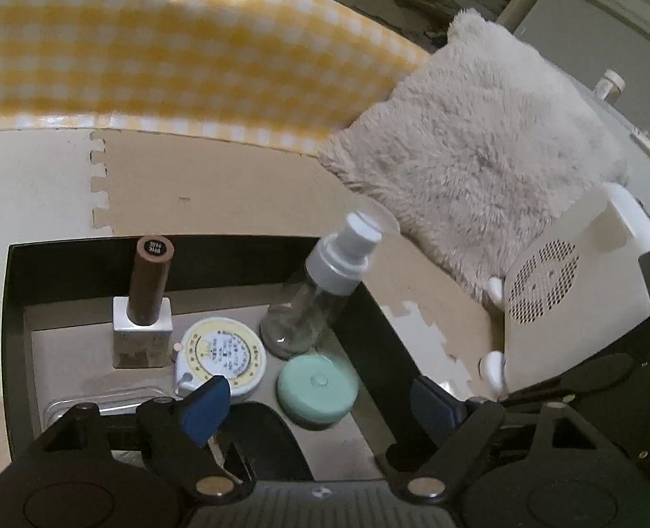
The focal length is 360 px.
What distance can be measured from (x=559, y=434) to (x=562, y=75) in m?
0.547

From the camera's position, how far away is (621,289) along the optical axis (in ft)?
0.753

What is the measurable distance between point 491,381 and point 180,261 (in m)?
0.321

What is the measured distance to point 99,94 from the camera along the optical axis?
0.302 meters

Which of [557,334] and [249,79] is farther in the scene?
[249,79]

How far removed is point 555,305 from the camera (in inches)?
12.32

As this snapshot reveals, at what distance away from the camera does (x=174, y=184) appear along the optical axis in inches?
12.77

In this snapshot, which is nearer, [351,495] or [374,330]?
[351,495]

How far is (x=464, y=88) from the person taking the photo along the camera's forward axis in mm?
419

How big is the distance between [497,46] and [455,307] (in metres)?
0.388

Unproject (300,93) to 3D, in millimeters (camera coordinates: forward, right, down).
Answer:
(434, -31, -226)

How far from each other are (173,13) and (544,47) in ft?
5.350

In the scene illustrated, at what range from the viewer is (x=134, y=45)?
0.271 meters

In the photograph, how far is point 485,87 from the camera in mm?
408

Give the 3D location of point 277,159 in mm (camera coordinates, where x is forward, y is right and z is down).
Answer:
(469, -64, -142)

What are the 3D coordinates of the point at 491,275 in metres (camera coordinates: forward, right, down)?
(0.453, 0.228, 0.012)

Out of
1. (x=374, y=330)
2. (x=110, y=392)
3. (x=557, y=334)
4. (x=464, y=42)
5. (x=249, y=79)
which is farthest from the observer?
(x=464, y=42)

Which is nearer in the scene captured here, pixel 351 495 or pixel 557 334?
pixel 351 495

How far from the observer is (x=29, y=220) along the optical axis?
0.678 ft

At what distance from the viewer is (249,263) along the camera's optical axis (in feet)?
0.735

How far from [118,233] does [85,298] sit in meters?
0.097

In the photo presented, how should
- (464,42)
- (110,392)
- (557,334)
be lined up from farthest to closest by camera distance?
1. (464,42)
2. (557,334)
3. (110,392)

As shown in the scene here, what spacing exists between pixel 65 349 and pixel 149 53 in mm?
297
